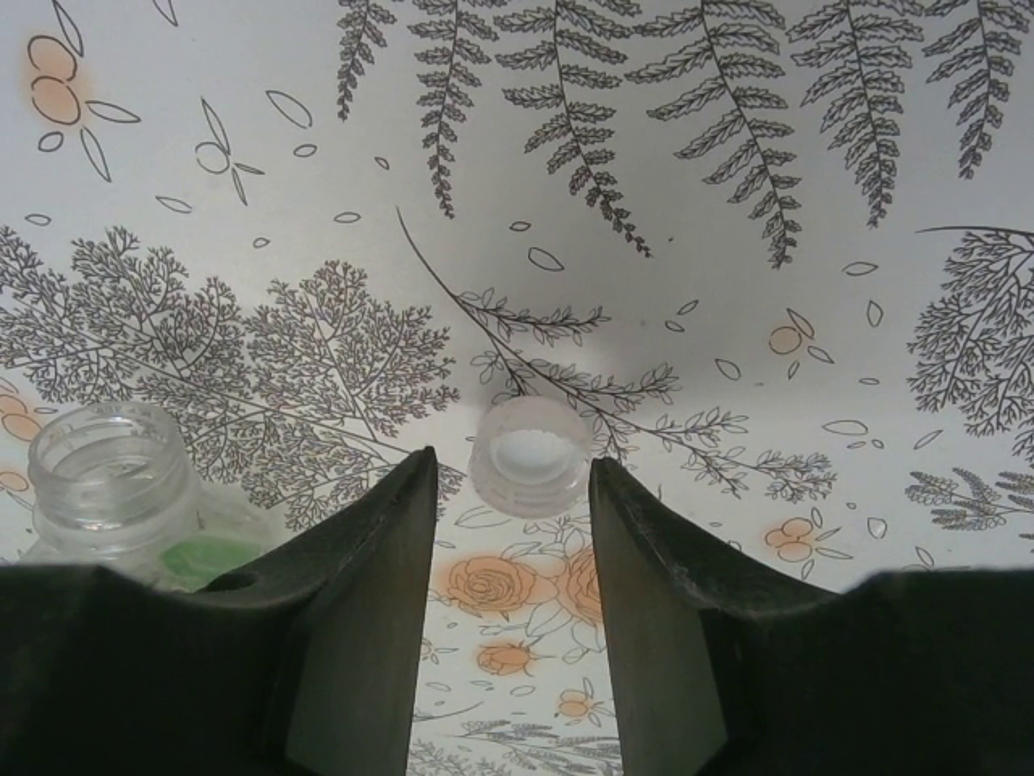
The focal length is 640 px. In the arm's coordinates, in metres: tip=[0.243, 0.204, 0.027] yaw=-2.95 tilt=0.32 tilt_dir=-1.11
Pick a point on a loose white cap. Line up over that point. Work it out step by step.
Loose white cap: at (530, 455)
Going straight down, the gripper lands at: (514, 457)
Error right in the picture ≈ 0.004 m
Error up in the picture ≈ 0.000 m
Picture right, in the arm's axes = (cos(yaw), sin(yaw)) = (cos(-2.95), sin(-2.95)) = (-0.982, -0.190)
Picture up, in the arm's axes = (-sin(yaw), cos(yaw)) = (0.190, -0.982)
Move = error right × picture right + error up × picture up = 0.004 × (-0.982, -0.190) + 0.000 × (0.190, -0.982) = (-0.004, -0.001) m
Target = tip + move = (0.243, 0.204) + (-0.004, -0.001) = (0.239, 0.203) m
Distance to move = √((-0.004)² + (-0.001)²) = 0.004 m
Lined up to begin with (within 0.02 m)? 0.004 < 0.02, so yes
